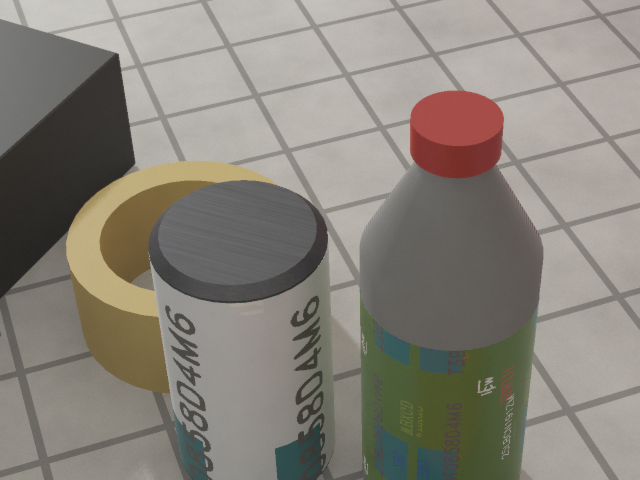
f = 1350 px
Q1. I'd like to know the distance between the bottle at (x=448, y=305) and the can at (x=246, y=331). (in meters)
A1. Roughly 0.077 m.

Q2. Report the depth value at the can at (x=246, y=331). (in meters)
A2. It's roughly 0.481 m from the lens.

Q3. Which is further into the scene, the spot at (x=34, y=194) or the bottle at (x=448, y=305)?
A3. the spot at (x=34, y=194)

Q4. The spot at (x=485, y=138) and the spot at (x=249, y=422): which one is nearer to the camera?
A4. That would be the spot at (x=485, y=138).

